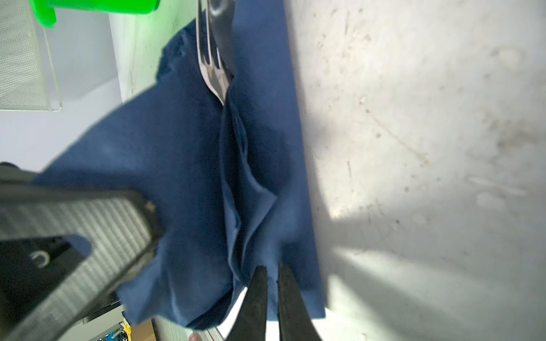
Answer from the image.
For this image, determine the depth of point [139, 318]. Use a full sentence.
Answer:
The distance from the camera to point [139, 318] is 6.6cm.
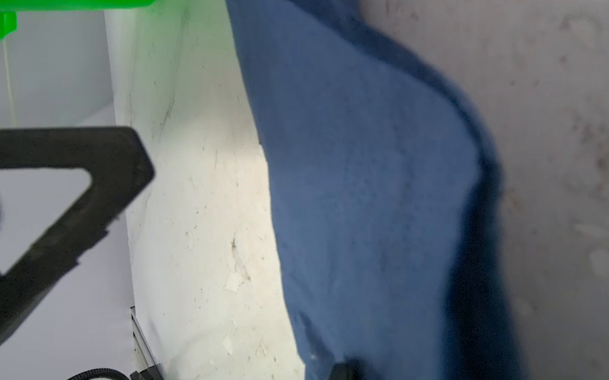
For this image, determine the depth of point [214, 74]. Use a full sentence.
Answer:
The distance from the camera to point [214, 74] is 20.1cm.
